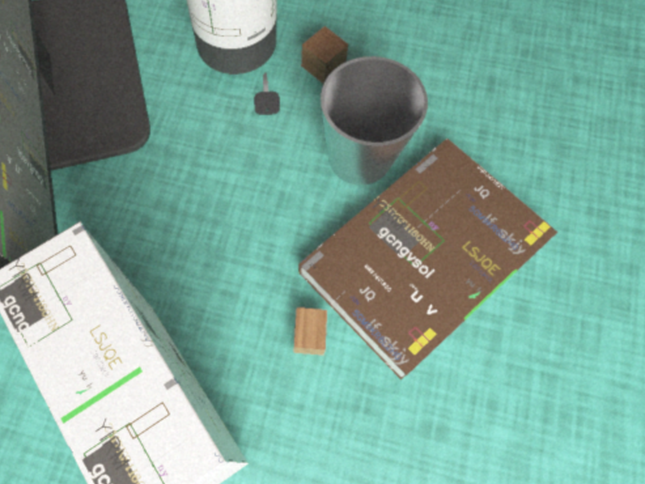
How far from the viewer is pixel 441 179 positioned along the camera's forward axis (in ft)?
1.76

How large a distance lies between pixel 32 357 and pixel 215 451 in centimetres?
11.0

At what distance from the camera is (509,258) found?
51.1 cm

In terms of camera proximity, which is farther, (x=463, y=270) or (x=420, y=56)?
(x=420, y=56)

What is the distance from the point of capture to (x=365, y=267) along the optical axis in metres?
0.50

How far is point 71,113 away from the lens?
1.820 ft

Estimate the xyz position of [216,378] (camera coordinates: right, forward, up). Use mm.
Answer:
(-92, 477, -119)

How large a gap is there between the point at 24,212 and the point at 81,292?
110mm

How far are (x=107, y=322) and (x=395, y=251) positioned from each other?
28.1cm

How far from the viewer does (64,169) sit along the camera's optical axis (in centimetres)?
54.2

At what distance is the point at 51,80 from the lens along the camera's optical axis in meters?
0.56

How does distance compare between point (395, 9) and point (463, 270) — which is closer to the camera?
point (463, 270)

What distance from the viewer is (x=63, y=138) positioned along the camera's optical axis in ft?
1.78

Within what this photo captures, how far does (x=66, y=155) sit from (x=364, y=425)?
1.249 ft

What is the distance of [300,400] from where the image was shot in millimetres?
476

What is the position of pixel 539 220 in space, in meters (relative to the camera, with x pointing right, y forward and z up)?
(0.190, 0.526, 0.018)
